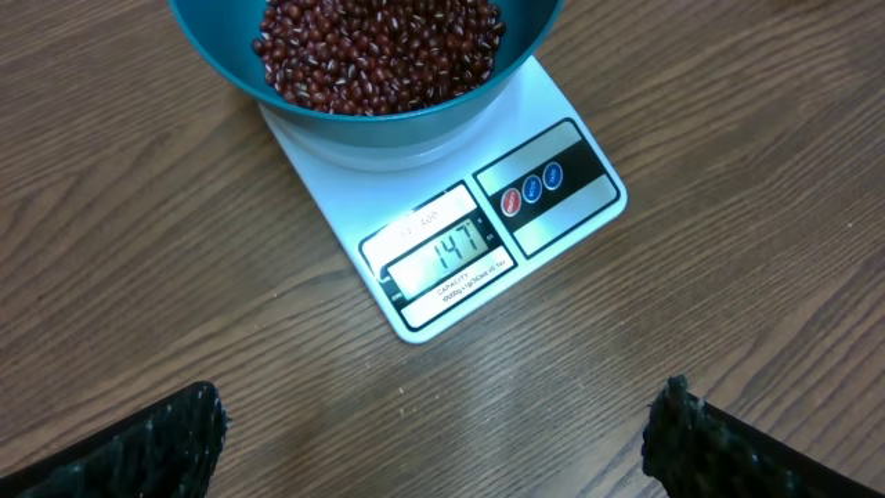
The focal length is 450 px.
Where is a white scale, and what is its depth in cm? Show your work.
Position in the image: (487, 198)
Opposite edges: (335, 231), (560, 93)
Size in pixels = √((560 - 335)² + (231 - 93)²) = 264 px
True size ≈ 14.9 cm
Distance from the camera = focal length · true size / size in pixels = 450 · 14.9 / 264 = 25.4 cm
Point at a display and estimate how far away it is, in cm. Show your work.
Position in the image: (457, 246)
Opposite edges: (397, 284), (477, 232)
Size in pixels = √((477 - 397)² + (284 - 232)²) = 95 px
True size ≈ 5.1 cm
Distance from the camera = focal length · true size / size in pixels = 450 · 5.1 / 95 = 24.2 cm
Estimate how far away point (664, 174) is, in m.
0.274
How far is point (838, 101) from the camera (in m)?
0.289
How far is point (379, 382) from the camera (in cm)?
24.1
